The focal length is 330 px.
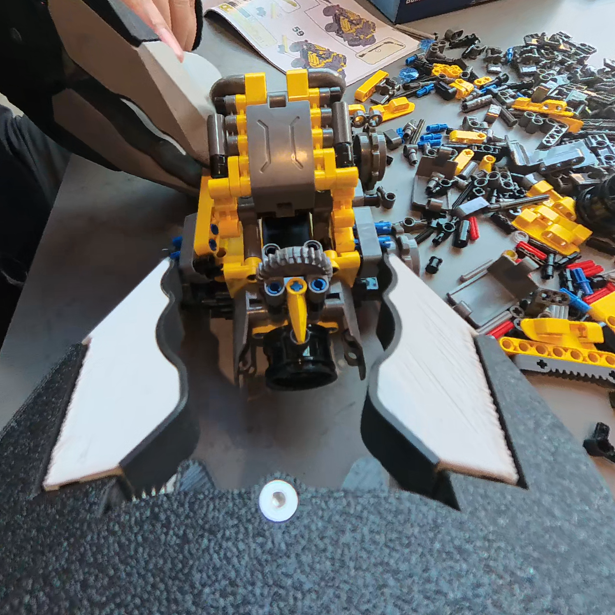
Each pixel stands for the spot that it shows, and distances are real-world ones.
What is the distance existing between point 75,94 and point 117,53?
38mm

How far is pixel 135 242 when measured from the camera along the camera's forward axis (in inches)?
7.86

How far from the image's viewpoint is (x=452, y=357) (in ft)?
0.29

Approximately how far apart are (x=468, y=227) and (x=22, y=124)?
46.6cm

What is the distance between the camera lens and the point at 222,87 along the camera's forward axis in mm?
121

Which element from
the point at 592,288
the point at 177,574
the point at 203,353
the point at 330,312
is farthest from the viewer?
the point at 592,288

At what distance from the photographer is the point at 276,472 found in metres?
0.15

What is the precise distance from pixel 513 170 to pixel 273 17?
0.862ft

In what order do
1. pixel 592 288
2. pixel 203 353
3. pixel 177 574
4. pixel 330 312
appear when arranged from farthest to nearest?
1. pixel 592 288
2. pixel 203 353
3. pixel 330 312
4. pixel 177 574

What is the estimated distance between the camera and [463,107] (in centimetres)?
26.3

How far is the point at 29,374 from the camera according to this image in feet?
0.53

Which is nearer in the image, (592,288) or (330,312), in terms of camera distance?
(330,312)

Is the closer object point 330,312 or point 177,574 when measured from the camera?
point 177,574

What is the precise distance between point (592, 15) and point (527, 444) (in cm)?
47.9

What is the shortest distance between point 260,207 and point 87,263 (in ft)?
0.44

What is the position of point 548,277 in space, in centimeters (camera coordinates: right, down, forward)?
(13.5, -1.8, 20.1)

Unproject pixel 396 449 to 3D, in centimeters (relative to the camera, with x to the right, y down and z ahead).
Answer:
(1.8, 2.9, 7.1)

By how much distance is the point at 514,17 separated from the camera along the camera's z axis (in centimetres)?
33.2

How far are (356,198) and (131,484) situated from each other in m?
0.14

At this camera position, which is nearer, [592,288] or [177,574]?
[177,574]

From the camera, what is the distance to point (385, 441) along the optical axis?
2.92 inches

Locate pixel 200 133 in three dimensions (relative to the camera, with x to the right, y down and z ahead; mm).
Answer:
(-47, -75, 135)

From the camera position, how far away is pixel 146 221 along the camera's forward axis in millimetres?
207
